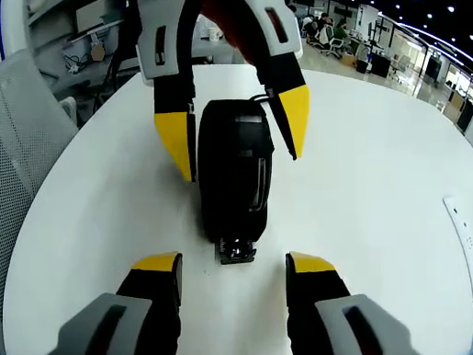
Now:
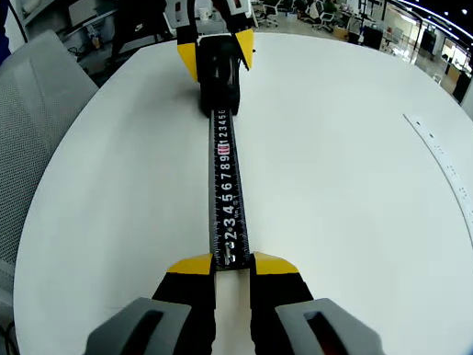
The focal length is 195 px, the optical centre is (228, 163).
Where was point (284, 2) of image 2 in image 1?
hidden
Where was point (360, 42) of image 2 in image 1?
[368, 70]
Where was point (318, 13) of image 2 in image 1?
[327, 38]
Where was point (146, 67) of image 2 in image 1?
[135, 108]
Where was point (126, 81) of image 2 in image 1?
[107, 128]
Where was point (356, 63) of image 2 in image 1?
[390, 118]
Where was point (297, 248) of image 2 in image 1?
out of view
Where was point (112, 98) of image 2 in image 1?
[86, 157]
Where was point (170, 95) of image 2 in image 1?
[157, 174]
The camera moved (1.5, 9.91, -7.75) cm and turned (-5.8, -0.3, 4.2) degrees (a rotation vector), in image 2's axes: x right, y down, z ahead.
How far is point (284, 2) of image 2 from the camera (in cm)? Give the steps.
Match in image 1: hidden, so can't triangulate
Depth ≈ 394.9 cm
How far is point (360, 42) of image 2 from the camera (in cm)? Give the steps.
Match in image 1: (368, 70)
Lens distortion: too large to triangulate
Depth ≈ 318.2 cm
